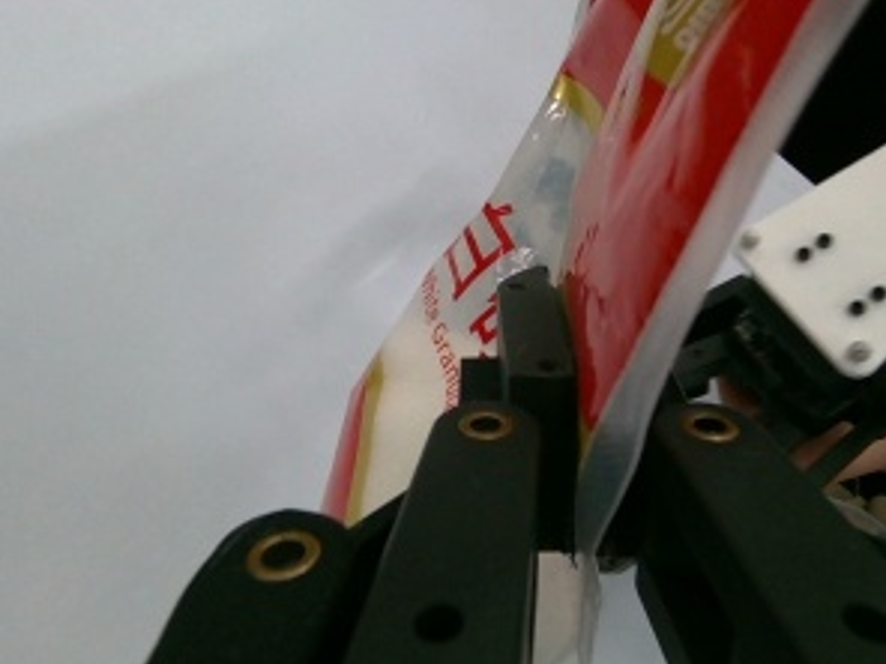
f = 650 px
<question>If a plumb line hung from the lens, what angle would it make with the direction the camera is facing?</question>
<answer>35 degrees</answer>
